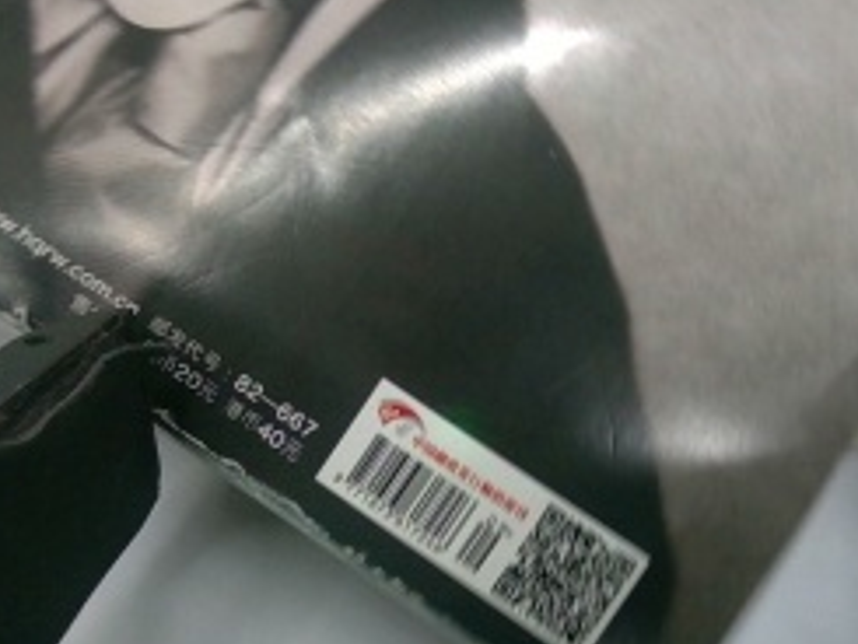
Quick check: width of the white barcode label?
A. 1.1 inches
B. 0.5 inches
B
Guess the length of the white barcode label.
A. 1.4 inches
B. 0.7 inches
A
the depth at the white barcode label?
A. 3.3 inches
B. 1.6 inches
A
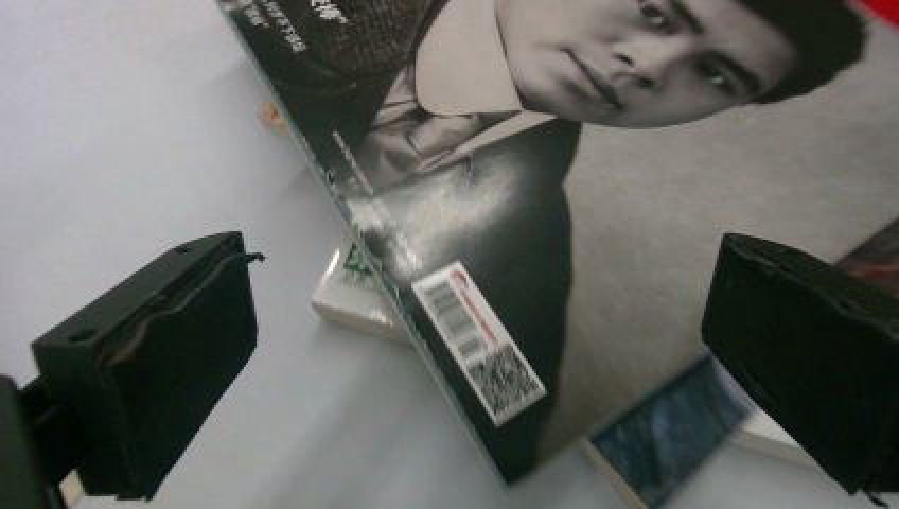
the depth at the white barcode label?
A. 7.4 inches
B. 12.7 inches
C. 4.3 inches
C
